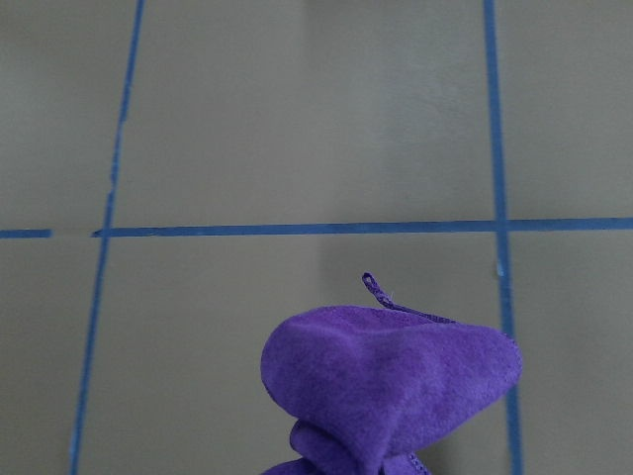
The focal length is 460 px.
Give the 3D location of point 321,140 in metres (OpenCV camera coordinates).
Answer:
(0.004, -0.096, 0.459)

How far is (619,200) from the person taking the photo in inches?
15.00

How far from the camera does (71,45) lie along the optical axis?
57.4 centimetres

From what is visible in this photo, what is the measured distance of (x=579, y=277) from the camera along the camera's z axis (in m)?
0.375

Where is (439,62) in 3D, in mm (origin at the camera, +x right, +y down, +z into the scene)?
(119, -169, 447)

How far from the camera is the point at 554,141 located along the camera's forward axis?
40.4 centimetres

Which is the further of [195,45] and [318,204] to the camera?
[195,45]

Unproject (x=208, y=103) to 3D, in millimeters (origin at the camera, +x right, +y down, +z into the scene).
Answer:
(-120, -146, 503)

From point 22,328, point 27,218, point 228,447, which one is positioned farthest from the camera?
point 27,218

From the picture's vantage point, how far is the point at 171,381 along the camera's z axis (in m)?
0.441

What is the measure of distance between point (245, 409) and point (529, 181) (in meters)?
0.326

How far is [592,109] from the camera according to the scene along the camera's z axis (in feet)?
1.321

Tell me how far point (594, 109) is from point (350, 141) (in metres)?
0.218

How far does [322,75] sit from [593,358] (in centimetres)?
35.8

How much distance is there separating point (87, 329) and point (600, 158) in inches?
20.34

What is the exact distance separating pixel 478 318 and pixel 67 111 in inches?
20.32

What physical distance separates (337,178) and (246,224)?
102 millimetres

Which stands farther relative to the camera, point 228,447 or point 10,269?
point 10,269

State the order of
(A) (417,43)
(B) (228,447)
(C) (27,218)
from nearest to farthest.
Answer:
(B) (228,447)
(A) (417,43)
(C) (27,218)

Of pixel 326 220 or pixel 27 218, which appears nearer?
pixel 326 220

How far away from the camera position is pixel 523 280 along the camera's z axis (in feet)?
1.262

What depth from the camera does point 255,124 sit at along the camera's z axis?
1.581 ft

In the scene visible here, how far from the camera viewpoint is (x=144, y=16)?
0.555 metres
